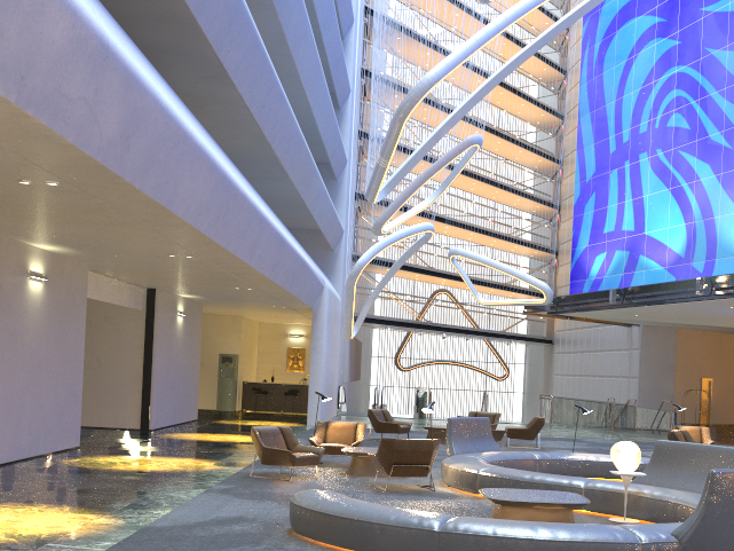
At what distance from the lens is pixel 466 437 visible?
16.9 m

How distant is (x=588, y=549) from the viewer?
841cm

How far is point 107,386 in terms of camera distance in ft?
80.9

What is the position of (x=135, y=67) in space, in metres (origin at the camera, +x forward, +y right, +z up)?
(9.26, -2.04, 1.82)

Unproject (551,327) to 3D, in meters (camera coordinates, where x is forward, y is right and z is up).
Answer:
(57.87, 10.58, -2.95)

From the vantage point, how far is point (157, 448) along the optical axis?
19.6 metres

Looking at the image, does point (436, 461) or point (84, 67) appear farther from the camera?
point (436, 461)

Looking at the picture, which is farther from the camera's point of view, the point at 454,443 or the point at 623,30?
the point at 623,30

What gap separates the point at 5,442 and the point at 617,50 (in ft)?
92.9

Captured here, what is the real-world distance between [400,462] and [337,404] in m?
23.1

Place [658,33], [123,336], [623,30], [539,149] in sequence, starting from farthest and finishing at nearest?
[539,149], [623,30], [658,33], [123,336]

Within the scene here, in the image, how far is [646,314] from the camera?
118ft

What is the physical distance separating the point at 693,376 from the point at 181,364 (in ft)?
85.3

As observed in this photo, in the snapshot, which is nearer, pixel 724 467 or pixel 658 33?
pixel 724 467

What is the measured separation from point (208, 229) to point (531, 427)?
12.6 metres

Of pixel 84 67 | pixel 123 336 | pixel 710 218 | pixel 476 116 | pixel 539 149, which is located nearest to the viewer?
pixel 84 67

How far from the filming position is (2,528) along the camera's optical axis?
984 cm

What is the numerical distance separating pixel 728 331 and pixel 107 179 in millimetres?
39950

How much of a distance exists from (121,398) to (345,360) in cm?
1657

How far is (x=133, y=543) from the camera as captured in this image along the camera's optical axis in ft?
30.4

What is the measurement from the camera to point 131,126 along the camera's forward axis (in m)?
9.66

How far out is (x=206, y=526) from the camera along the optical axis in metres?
10.4

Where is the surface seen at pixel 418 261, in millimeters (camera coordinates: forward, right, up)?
(46686, 2367, 610)
